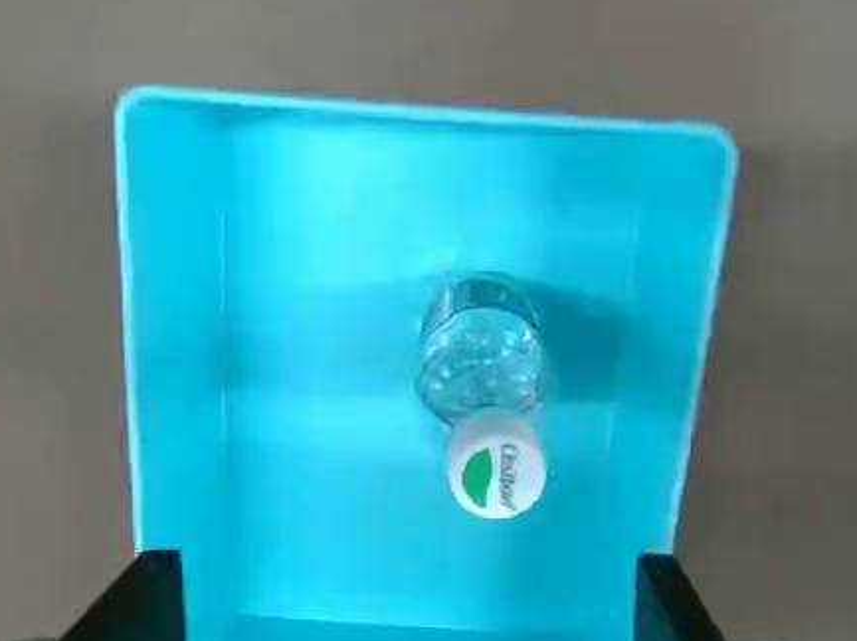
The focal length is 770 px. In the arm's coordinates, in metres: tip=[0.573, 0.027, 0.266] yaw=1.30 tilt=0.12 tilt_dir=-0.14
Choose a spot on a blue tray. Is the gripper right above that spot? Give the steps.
Blue tray: at (379, 630)
Where the gripper would land: (436, 332)
Offset right in the picture ≈ -0.040 m
Offset up in the picture ≈ -0.210 m
Picture right, in the arm's axes = (cos(yaw), sin(yaw)) = (cos(1.30), sin(1.30)) = (0.267, 0.964)
Picture up, in the arm's axes = (-sin(yaw), cos(yaw)) = (-0.964, 0.267)
Move = offset right × picture right + offset up × picture up = -0.040 × (0.267, 0.964) + (-0.210) × (-0.964, 0.267) = (0.192, -0.095) m
New position = tip + move = (0.573, 0.027) + (0.192, -0.095) = (0.765, -0.068) m
Distance to move = √(0.192² + (-0.095)²) = 0.214 m
Lined up (within 0.02 m)? 0.214 ≥ 0.02, so no
